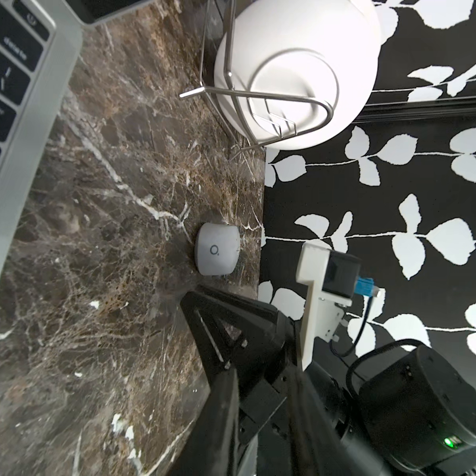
Width of the white wireless mouse please. Tell me briefly.

A gripper closing on the white wireless mouse needs an opening of about 5.8 centimetres.

